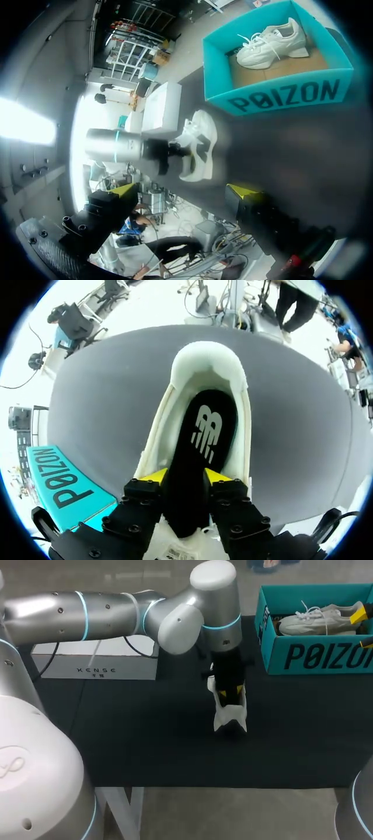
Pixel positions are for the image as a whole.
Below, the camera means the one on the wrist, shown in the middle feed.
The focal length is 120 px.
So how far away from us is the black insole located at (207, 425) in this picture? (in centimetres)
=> 12.6 centimetres
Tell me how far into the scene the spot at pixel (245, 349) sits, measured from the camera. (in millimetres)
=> 165 millimetres
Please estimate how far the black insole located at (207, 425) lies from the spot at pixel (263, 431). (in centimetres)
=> 9.6 centimetres
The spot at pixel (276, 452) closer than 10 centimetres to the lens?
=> nope
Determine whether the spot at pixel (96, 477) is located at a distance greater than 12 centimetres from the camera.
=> yep
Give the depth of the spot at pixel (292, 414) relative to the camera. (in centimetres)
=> 14.6 centimetres
